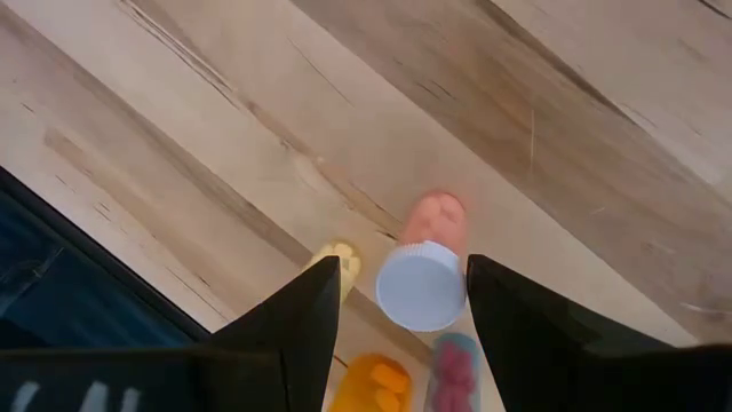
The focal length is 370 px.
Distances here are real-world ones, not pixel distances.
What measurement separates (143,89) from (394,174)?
0.431 ft

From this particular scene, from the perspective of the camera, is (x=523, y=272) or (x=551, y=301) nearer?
(x=551, y=301)

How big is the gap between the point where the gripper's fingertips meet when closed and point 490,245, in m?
0.07

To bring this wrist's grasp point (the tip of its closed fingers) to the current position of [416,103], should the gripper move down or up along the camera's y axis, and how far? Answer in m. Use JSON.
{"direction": "up", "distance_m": 0.060}

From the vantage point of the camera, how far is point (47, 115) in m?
0.20

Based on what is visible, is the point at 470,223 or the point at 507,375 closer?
the point at 507,375

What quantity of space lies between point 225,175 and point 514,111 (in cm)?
13.7

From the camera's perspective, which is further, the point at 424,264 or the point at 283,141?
the point at 283,141

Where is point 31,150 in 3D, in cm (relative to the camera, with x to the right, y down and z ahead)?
(-20.2, -3.2, 21.6)

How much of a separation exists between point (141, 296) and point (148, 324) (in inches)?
0.84

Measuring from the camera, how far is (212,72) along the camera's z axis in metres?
0.17

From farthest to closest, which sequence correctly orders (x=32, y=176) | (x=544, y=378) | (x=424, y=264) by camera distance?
(x=32, y=176), (x=424, y=264), (x=544, y=378)

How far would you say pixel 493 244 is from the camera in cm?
16.3

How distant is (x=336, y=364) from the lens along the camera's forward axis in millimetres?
211

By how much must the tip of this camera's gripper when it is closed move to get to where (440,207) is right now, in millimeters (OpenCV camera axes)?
(16, -17, 41)

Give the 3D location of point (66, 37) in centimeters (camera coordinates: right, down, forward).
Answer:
(-15.3, -8.3, 18.3)

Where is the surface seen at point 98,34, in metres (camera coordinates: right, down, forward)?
(-0.134, -0.082, 0.178)

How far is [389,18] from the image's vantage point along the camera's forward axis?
14.2cm

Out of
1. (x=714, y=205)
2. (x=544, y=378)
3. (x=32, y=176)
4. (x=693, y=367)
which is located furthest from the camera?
(x=32, y=176)

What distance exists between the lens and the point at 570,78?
0.13 m

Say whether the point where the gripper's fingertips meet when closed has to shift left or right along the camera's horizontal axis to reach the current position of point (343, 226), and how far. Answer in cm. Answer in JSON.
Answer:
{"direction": "left", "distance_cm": 2.5}

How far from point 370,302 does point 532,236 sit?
3.36 inches

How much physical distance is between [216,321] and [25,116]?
6.25 inches

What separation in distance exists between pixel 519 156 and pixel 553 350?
0.324 ft

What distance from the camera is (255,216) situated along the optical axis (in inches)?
7.51

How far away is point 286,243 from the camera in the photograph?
0.19m

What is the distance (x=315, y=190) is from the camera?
0.18 metres
